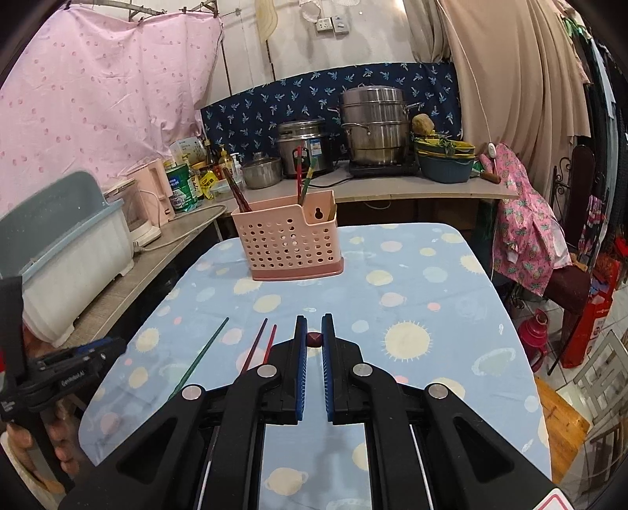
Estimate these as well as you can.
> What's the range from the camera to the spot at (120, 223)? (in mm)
About 454mm
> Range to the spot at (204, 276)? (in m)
About 0.538m
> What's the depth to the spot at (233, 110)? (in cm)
About 112.9cm
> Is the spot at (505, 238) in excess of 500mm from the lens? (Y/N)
Y
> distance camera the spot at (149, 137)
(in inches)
About 31.7in
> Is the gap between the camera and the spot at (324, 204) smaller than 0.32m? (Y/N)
N
